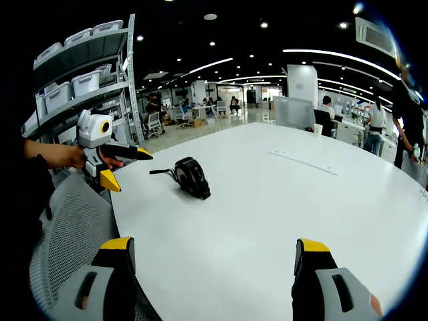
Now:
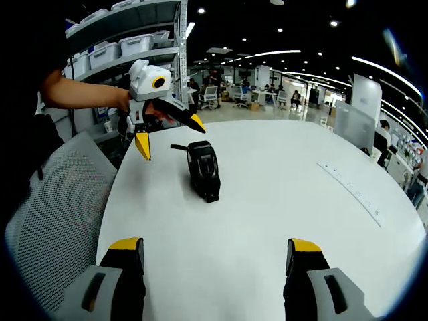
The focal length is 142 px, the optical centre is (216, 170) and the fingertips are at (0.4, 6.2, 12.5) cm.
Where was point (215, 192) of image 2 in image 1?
[207, 190]
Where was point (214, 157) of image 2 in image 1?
[199, 166]
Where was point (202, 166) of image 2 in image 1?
[194, 174]
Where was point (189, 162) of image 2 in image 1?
[180, 176]
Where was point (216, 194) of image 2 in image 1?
[208, 191]
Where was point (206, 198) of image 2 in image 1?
[202, 196]
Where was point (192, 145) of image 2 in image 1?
[181, 161]
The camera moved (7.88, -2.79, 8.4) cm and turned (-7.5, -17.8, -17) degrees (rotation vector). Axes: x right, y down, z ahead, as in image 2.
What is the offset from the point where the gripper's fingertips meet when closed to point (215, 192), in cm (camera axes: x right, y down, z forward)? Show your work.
Same point in image 1: (207, 190)
Lens distortion: small
With the camera's turn undone = (207, 190) rotated by (7.5, 17.8, 17) degrees = (248, 175)
Disparity in x = 248 - 215 = 33 px
Pixels from centre = 248 - 216 = 32 px
Depth = (focal length · move right - pixels from centre · move ahead) / disparity = (142 · 7.88 - 32 · 8.4) / 33 = (1118.96 - 268.8) / 33 = 850.16 / 33 = 25.8 cm
Right of the camera = (x - centre x) · depth / focal length = (215 - 216) · 25.8 / 142 = -0.2 cm
Down from the camera = (y - centre y) · depth / focal length = (192 - 170) · 25.8 / 142 = 4.0 cm
Offset = (right, down, depth) - fingertips = (-0.2, 4.0, 25.8) - (0.4, 6.2, 12.5) = (-0.6, -2.2, 13.3) cm
Would the fingertips close on that exact spot? no
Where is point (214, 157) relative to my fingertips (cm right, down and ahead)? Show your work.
Same point in image 1: (199, 166)
Lens distortion: small
With the camera's turn undone = (199, 166) rotated by (7.5, 17.8, 17) degrees = (248, 149)
Disparity in x = 248 - 214 = 34 px
Pixels from centre = 248 - 216 = 32 px
Depth = (focal length · move right - pixels from centre · move ahead) / disparity = (142 · 7.88 - 32 · 8.4) / 34 = (1118.96 - 268.8) / 34 = 850.16 / 34 = 25.0 cm
Right of the camera = (x - centre x) · depth / focal length = (214 - 216) · 25.0 / 142 = -0.4 cm
Down from the camera = (y - centre y) · depth / focal length = (157 - 170) · 25.0 / 142 = -2.3 cm
Offset = (right, down, depth) - fingertips = (-0.4, -2.3, 25.0) - (0.4, 6.2, 12.5) = (-0.8, -8.5, 12.5) cm
Would the fingertips close on that exact spot? no
